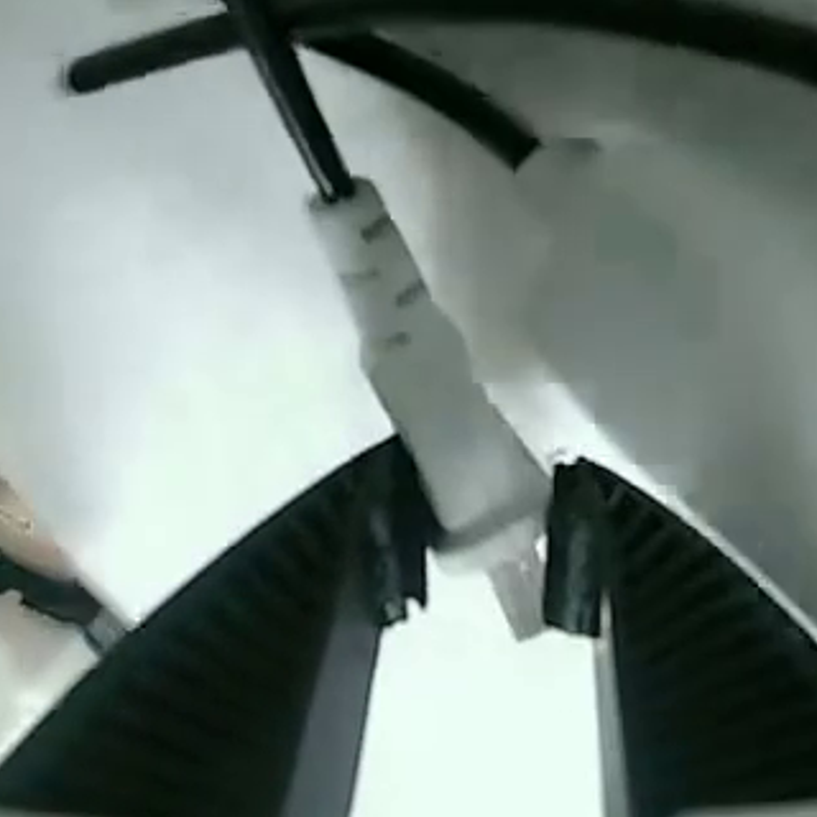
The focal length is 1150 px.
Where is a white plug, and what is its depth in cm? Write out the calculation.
Location: (481, 476)
Edge pixels: (361, 180), (537, 632)
Span in pixels = sqrt((537 - 361)**2 + (632 - 180)**2) = 485 px
Physical span ~ 5.3 cm
Distance = focal length * physical span / span in pixels = 1150 * 5.3 / 485 = 12.6 cm
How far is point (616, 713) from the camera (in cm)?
9.4
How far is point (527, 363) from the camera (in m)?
0.13
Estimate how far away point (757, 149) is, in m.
0.10
